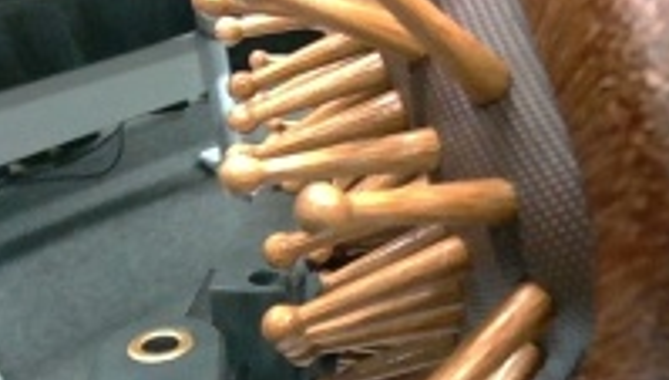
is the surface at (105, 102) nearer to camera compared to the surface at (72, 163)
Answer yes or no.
Yes
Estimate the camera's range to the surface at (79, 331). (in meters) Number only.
1.48
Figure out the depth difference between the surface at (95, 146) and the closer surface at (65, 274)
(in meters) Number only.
0.45
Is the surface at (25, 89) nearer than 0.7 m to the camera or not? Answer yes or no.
No
